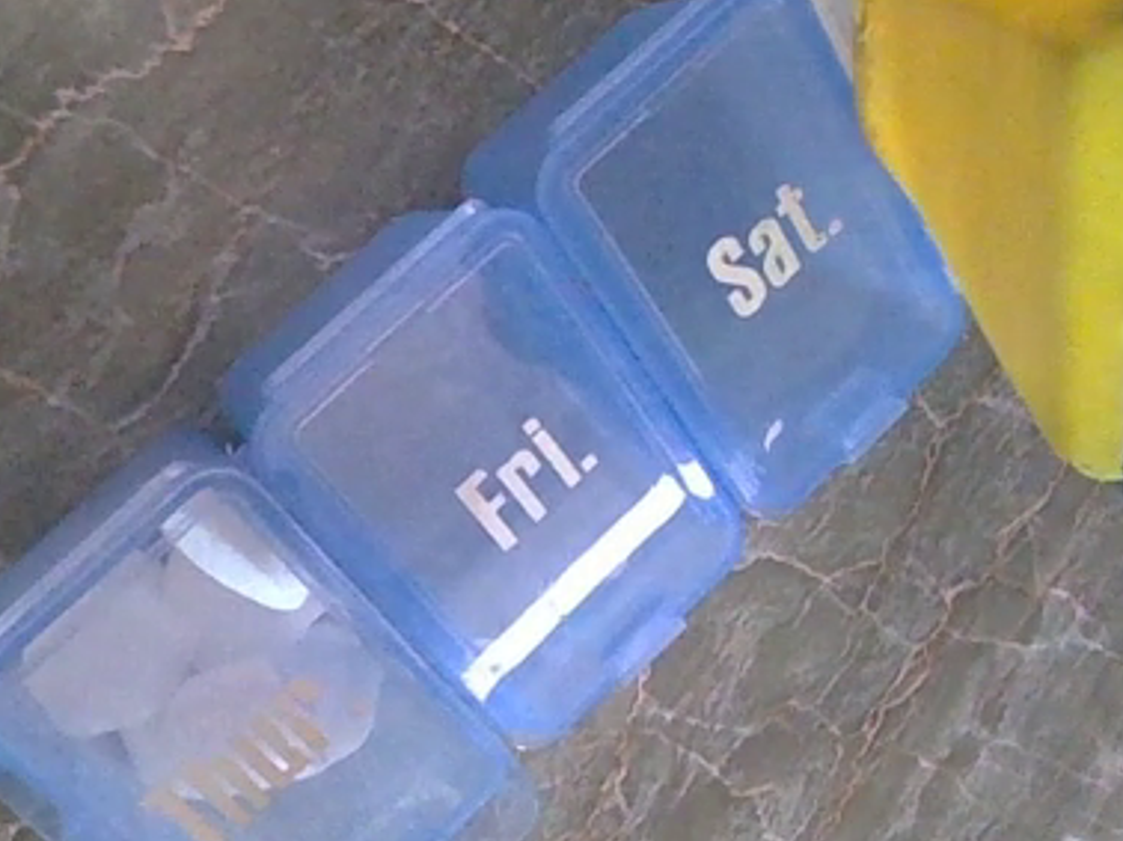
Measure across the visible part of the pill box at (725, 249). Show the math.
Actual size ≈ 2.7 cm
Endpoints: (626, 337), (860, 132)
Size in pixels = √((860 - 626)² + (337 - 132)²) = 311 px
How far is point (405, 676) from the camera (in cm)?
9.5
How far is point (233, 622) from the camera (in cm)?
8.9
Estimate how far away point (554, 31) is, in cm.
10.7
